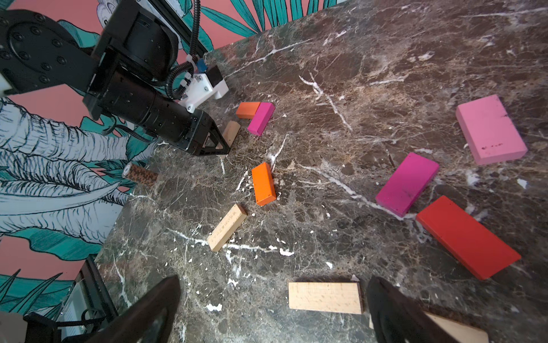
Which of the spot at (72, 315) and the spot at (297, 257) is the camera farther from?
The spot at (72, 315)
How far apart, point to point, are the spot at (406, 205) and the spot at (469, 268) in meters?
0.061m
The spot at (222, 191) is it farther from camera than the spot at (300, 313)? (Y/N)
Y
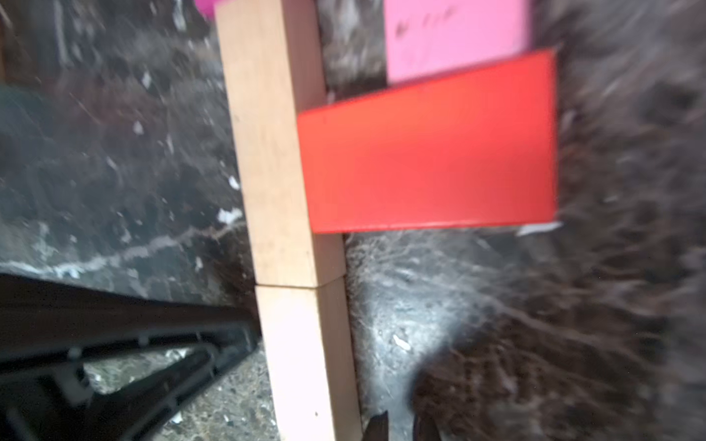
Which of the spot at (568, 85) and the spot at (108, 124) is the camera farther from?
The spot at (108, 124)
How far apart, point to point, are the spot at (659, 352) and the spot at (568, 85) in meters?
0.057m
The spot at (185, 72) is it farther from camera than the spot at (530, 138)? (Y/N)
Y
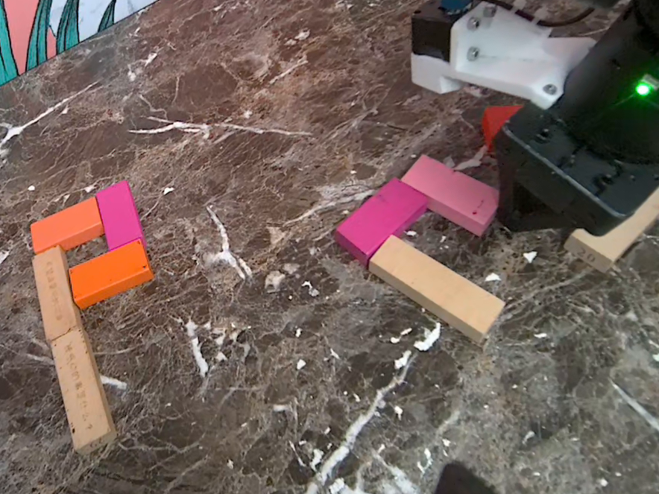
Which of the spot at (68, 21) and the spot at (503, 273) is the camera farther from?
The spot at (68, 21)
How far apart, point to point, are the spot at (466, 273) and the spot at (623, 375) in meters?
0.090m
